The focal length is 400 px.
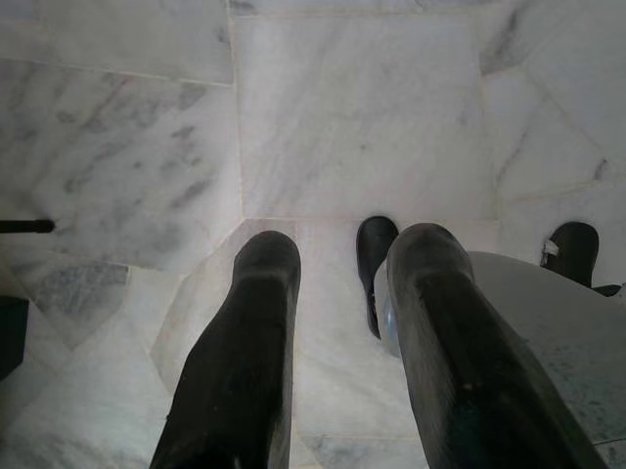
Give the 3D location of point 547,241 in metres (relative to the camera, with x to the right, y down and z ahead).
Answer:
(0.344, 0.014, 0.587)

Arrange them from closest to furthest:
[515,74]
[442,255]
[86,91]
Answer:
[442,255]
[515,74]
[86,91]

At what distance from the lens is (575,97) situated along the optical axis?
0.566 m

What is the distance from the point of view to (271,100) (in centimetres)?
60.1

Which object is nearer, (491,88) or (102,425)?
(491,88)

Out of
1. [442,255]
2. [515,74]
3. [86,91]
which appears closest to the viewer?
[442,255]

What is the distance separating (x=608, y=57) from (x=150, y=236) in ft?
2.400

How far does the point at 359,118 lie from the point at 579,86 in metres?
0.317

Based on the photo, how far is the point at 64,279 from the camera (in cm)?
65.2

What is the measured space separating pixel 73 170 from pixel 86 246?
0.125 m

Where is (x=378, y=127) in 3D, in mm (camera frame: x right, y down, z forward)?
(92, -158, 593)

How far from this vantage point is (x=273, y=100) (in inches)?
23.65

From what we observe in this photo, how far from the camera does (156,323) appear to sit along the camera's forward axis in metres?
0.647

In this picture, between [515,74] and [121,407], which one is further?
[121,407]

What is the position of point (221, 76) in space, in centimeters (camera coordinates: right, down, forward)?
(-14.5, -23.9, 60.2)

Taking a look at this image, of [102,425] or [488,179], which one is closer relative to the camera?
[488,179]

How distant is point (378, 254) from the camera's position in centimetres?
57.6

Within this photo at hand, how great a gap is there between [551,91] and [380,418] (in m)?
0.561

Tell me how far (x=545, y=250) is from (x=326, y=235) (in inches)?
12.95

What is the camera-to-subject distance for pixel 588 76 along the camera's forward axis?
1.844 feet

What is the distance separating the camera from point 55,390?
0.672 metres

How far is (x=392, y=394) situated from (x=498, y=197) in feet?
1.135

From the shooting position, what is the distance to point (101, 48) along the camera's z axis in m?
0.616
